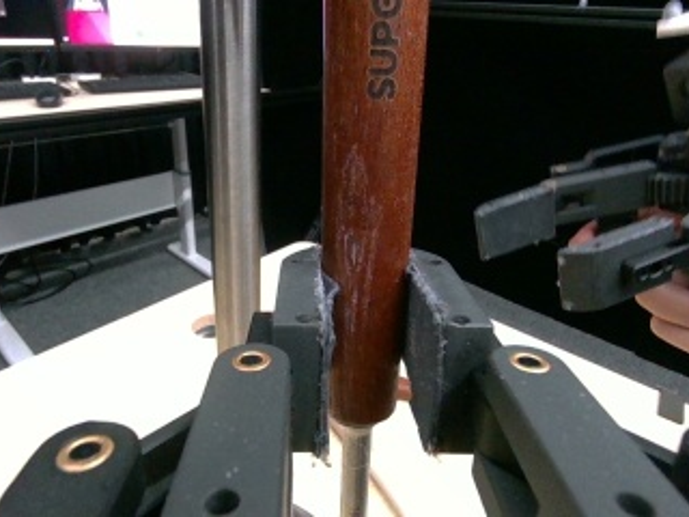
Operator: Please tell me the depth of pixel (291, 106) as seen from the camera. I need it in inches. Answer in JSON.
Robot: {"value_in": 61.5}
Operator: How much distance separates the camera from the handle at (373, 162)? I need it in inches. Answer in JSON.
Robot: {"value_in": 3.2}
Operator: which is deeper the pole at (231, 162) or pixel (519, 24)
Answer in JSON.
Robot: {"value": "pixel (519, 24)"}
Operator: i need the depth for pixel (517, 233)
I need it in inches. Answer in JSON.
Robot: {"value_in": 8.6}
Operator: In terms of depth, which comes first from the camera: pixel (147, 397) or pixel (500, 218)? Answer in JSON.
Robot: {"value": "pixel (500, 218)"}
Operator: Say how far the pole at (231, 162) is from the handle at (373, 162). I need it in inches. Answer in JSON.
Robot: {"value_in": 3.4}
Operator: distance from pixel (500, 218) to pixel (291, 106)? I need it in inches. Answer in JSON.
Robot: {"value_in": 57.4}
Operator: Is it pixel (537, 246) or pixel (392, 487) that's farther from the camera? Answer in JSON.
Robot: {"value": "pixel (537, 246)"}
